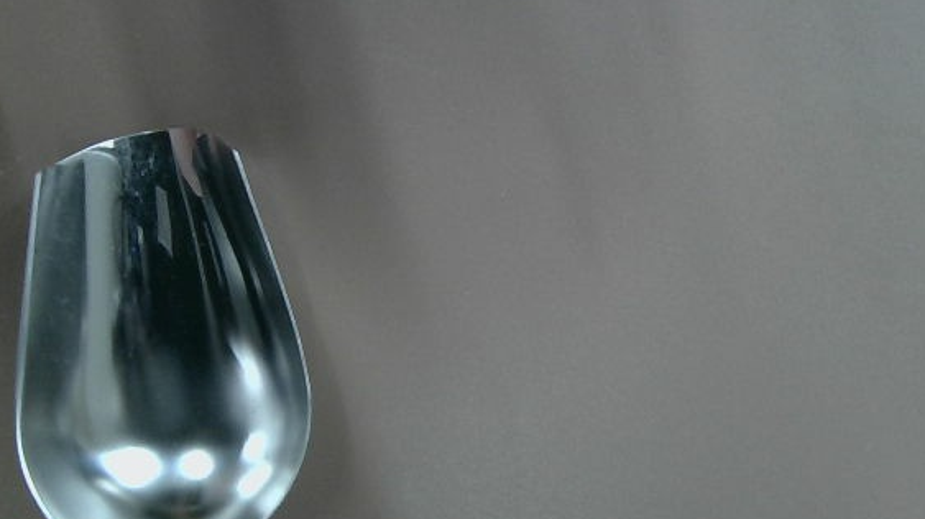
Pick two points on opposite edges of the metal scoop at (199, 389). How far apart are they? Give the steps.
Actual span ≈ 9.4 cm
Edge pixels: (18, 389), (309, 389)
Apparent span = 309 − 18 = 291 px
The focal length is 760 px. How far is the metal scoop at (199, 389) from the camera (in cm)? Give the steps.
Distance from the camera = focal length × actual span / apparent span = 760 × 9.4 / 291 = 24.5 cm
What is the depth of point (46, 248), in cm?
25.4
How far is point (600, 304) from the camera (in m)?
0.291
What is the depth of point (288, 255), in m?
0.284
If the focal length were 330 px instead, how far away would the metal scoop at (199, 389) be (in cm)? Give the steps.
Distance from the camera = focal length × actual span / apparent span = 330 × 9.4 / 291 = 10.7 cm
